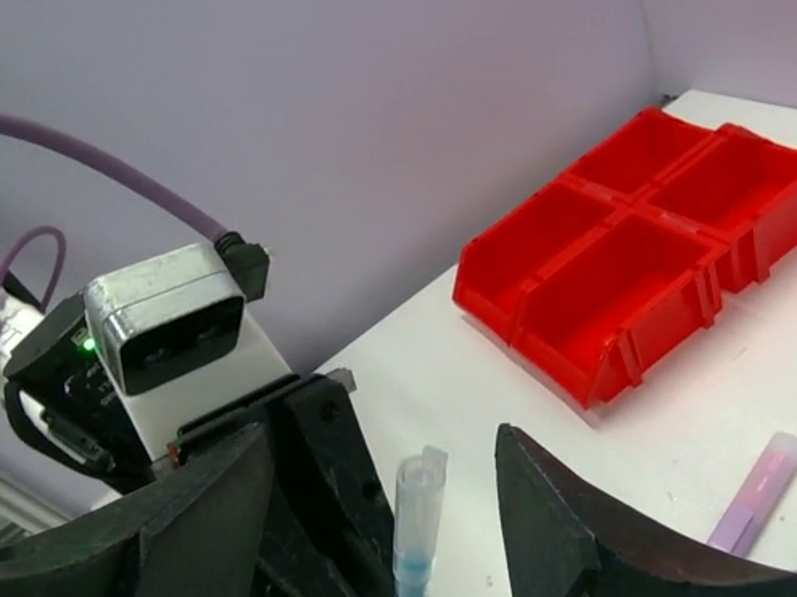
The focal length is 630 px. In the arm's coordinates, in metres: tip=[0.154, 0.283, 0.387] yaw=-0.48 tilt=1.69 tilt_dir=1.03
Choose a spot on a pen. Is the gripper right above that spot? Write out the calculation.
Pen: pixel (417, 541)
Where the gripper would land: below the picture
Error right in the picture ~ -0.004 m
Error up in the picture ~ -0.009 m (measured parallel to the ground, though from here the point appears above the landing spot)
Picture right, in the arm's axes = (cos(yaw), sin(yaw)) = (cos(-0.48), sin(-0.48)) = (0.887, -0.462)
Picture up, in the arm's axes = (-sin(yaw), cos(yaw)) = (0.462, 0.887)
Move = error right * picture right + error up * picture up = -0.004 * (0.887, -0.462) + (-0.009) * (0.462, 0.887) = (-0.008, -0.006) m
New position = tip + move = (0.154, 0.283) + (-0.008, -0.006) = (0.146, 0.277) m
Length of the move = sqrt((-0.008)**2 + (-0.006)**2) = 0.010 m
Lined up (within 0.02 m)? 0.010 < 0.02, so yes
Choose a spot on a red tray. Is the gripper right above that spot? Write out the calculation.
Red tray: pixel (609, 356)
Where the gripper would land: below the picture
Error right in the picture ~ 0.049 m
Error up in the picture ~ 0.298 m
Picture right, in the arm's axes = (cos(yaw), sin(yaw)) = (cos(-0.48), sin(-0.48)) = (0.887, -0.462)
Picture up, in the arm's axes = (-sin(yaw), cos(yaw)) = (0.462, 0.887)
Move = error right * picture right + error up * picture up = 0.049 * (0.887, -0.462) + 0.298 * (0.462, 0.887) = (0.181, 0.242) m
New position = tip + move = (0.154, 0.283) + (0.181, 0.242) = (0.335, 0.525) m
Length of the move = sqrt(0.181**2 + 0.242**2) = 0.302 m
Lined up (within 0.02 m)? 0.302 >= 0.02, so no
